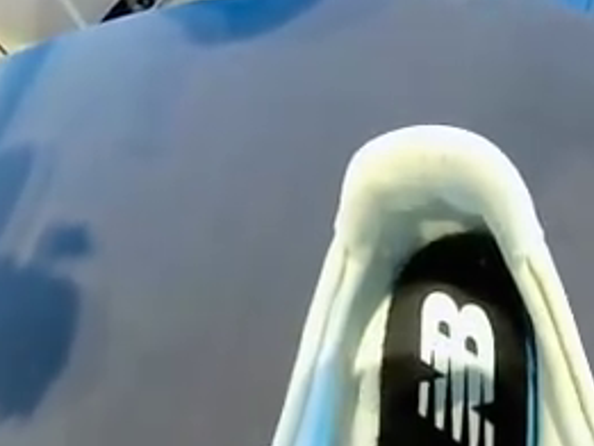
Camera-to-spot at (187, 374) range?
0.237 m
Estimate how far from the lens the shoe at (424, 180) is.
0.109 m
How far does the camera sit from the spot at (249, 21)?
0.370 m
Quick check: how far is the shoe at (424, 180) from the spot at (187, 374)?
0.176 m
